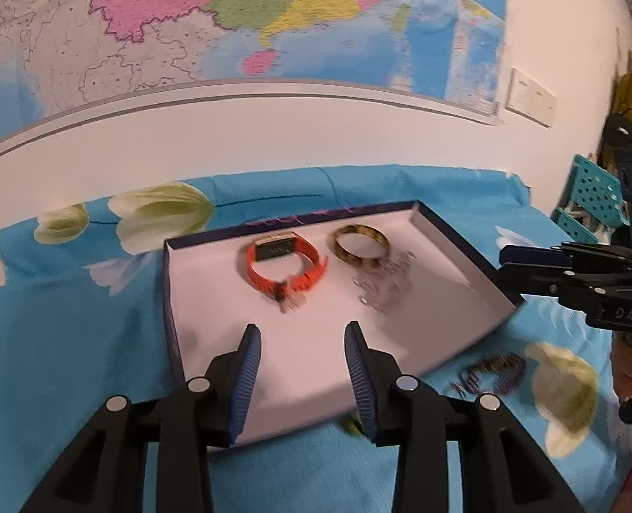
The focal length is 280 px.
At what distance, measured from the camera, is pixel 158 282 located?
223mm

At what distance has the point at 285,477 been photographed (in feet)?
0.420

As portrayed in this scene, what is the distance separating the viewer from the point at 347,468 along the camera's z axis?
0.136 metres

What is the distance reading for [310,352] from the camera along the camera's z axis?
0.199 metres

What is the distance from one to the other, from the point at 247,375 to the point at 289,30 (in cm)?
31.3

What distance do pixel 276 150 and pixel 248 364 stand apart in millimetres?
278

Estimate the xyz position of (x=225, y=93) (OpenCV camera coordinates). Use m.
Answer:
(-0.093, -0.172, 0.253)

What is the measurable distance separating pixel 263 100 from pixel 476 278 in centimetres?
30.2

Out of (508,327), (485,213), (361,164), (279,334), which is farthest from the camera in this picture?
(485,213)

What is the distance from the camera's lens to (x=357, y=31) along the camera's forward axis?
0.250 meters

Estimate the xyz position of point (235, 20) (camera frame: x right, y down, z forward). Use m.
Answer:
(-0.077, -0.238, 0.203)

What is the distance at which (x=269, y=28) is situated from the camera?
221mm

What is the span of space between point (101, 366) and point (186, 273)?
0.115 meters

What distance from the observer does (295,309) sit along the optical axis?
0.743 feet

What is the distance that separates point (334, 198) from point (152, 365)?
277 millimetres

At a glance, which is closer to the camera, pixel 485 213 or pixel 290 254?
pixel 290 254

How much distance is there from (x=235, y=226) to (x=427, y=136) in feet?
1.045

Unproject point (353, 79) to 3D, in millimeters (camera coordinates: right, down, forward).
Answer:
(48, -213, 291)

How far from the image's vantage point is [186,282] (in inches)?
9.05

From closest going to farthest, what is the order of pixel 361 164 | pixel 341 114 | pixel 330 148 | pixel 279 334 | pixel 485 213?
pixel 279 334 → pixel 341 114 → pixel 330 148 → pixel 361 164 → pixel 485 213

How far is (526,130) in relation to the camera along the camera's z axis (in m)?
0.455

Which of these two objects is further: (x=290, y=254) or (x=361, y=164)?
(x=361, y=164)
